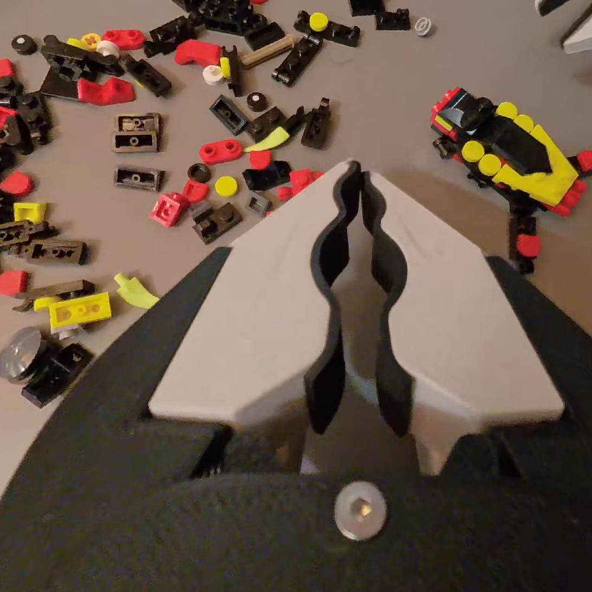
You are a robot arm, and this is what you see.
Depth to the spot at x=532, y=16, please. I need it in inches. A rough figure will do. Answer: 7
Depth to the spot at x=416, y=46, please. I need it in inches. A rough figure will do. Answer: 7
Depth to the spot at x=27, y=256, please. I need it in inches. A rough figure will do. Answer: 6
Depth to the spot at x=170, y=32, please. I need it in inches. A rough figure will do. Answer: 7
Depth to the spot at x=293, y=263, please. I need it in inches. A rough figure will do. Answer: 4
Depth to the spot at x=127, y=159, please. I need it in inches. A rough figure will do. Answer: 7
